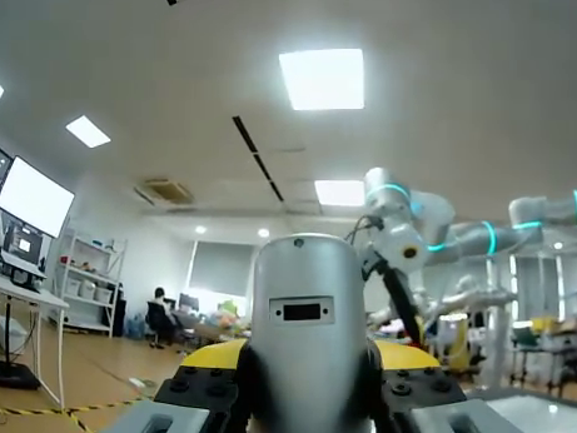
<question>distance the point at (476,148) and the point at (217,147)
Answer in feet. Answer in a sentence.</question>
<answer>In the real scene, the point at (476,148) and the point at (217,147) are separated by 9.1 feet, point to point.</answer>
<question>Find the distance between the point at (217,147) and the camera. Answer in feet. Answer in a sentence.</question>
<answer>The z-distance from the camera to the point at (217,147) is 9.4 feet.</answer>
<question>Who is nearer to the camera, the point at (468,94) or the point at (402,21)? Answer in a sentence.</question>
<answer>Weighing the point at (468,94) against the point at (402,21) for camera distance, the nearer is the point at (402,21).</answer>
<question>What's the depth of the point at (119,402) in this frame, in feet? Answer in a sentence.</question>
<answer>The z-distance from the camera to the point at (119,402) is 4.5 feet.</answer>
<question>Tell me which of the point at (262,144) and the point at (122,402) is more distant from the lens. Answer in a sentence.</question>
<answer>Measured from the camera, the farther of the point at (262,144) and the point at (122,402) is the point at (262,144).</answer>
